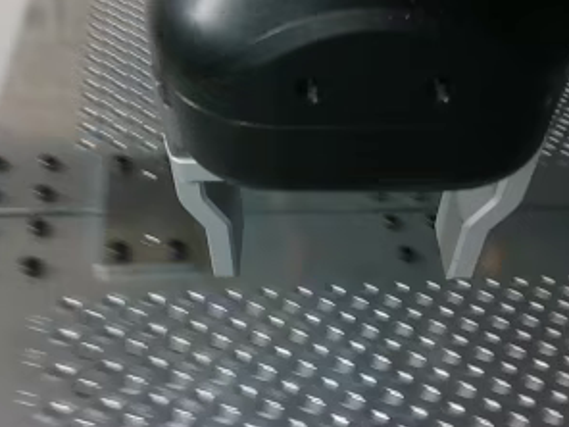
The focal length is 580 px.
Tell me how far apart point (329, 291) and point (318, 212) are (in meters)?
0.069

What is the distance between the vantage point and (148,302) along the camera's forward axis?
302 millimetres

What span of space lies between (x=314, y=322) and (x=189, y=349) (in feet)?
0.224

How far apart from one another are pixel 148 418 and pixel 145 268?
0.088 m

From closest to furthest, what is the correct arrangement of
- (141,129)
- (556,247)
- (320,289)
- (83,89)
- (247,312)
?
1. (247,312)
2. (320,289)
3. (556,247)
4. (141,129)
5. (83,89)

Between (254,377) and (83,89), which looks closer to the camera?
(254,377)

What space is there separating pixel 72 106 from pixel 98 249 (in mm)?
150

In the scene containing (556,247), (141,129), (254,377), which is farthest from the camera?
(141,129)

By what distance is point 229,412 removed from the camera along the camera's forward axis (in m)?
0.262

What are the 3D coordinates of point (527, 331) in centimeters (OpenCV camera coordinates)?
(13.8, 6.7, 32.8)

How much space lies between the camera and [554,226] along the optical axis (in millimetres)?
409

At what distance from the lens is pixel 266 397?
0.270 meters

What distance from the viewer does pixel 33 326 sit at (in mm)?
282

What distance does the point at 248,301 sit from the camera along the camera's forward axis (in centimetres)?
31.3

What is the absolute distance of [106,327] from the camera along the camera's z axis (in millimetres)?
286

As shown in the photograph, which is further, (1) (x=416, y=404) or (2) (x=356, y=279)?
(2) (x=356, y=279)

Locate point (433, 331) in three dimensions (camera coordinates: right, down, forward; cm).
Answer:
(8.2, 6.5, 31.7)

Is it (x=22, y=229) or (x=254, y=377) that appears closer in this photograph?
(x=254, y=377)

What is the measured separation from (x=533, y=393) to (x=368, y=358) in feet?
0.285

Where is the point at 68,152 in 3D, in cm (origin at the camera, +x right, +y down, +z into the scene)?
(-14.1, -3.9, 38.7)

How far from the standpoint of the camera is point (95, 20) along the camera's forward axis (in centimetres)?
54.0

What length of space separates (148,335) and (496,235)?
9.39 inches

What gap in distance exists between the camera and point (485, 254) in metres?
0.374
